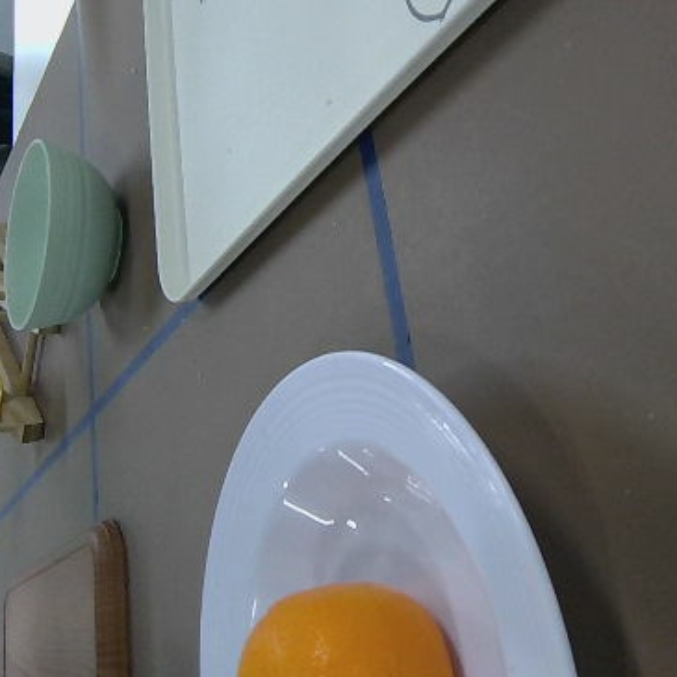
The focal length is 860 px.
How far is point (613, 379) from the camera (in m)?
0.226
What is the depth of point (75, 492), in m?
0.642
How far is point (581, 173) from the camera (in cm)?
24.4
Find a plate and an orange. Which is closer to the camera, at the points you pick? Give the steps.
Plate: at (362, 481), depth: about 28.5 cm
Orange: at (345, 663), depth: about 22.5 cm
Comparison: 22.5 < 28.5
Answer: orange
